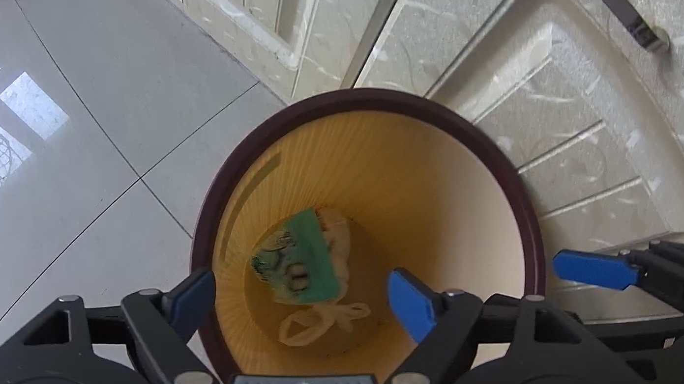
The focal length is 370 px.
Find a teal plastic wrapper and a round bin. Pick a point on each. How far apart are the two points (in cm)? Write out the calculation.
Teal plastic wrapper: at (293, 260), depth: about 39.5 cm
Round bin: at (432, 200), depth: about 32.8 cm
Difference across the image: about 14.7 cm
Depth difference = 39.5 - 32.8 = 6.7 cm
Total distance = sqrt(difference across the image^2 + depth difference^2) = sqrt(14.7^2 + 6.7^2) = 16.2 cm
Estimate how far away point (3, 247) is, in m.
0.399
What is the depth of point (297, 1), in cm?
30.2
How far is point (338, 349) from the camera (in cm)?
41.9
